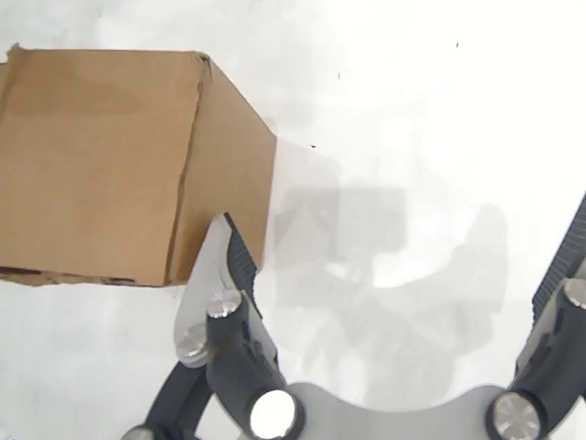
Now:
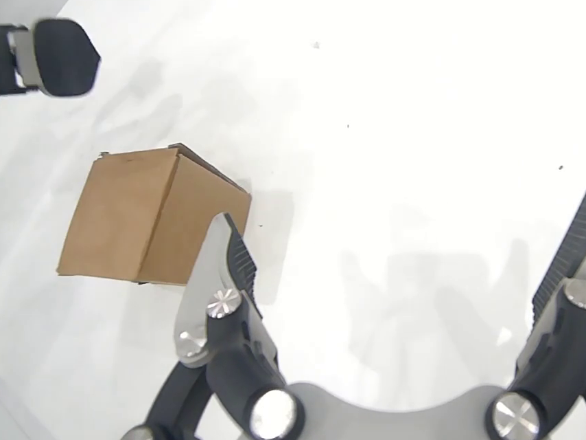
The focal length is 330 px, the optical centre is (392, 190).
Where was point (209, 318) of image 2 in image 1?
on the gripper
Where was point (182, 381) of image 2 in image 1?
on the gripper
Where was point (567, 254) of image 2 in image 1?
on the gripper
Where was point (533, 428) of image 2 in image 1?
on the gripper
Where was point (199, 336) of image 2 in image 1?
on the gripper
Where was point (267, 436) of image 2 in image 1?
on the gripper
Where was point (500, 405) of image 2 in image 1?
on the gripper
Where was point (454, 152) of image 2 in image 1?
out of view
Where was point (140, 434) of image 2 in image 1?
on the gripper
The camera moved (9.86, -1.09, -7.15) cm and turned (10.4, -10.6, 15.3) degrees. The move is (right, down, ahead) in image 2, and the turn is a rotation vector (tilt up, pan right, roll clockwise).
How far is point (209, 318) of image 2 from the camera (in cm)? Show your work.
Same point in image 1: it moves with the camera, so can't triangulate
Depth ≈ 7.6 cm
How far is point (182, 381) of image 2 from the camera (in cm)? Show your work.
Same point in image 1: it moves with the camera, so can't triangulate
Depth ≈ 7.3 cm
